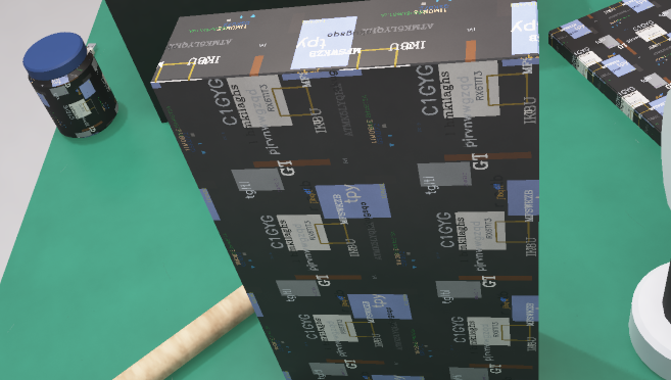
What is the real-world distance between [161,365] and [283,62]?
1.096ft

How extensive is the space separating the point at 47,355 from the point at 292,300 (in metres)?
0.280

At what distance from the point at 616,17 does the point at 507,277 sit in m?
0.455

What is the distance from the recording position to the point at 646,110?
0.729 m

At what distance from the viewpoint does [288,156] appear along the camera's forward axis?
1.401ft

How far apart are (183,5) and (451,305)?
0.425 m

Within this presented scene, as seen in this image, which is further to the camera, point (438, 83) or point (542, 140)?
point (542, 140)

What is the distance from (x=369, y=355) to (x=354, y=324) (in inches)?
1.63

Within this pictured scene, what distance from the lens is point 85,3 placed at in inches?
104.63

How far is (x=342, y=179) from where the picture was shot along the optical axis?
1.425 ft

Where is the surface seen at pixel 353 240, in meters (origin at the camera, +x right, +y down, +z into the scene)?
(0.011, 0.030, 0.473)

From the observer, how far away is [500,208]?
43.5cm

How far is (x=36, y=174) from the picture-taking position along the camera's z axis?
2095 millimetres

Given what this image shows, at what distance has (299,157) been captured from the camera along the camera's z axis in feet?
1.399

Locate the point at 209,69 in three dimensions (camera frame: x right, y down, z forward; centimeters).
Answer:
(-6.3, -6.0, 39.7)

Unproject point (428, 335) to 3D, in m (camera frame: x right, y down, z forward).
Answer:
(0.063, 0.099, 0.539)

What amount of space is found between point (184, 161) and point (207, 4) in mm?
164

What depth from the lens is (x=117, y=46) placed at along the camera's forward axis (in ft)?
3.276

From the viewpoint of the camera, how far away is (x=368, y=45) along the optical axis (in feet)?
1.266
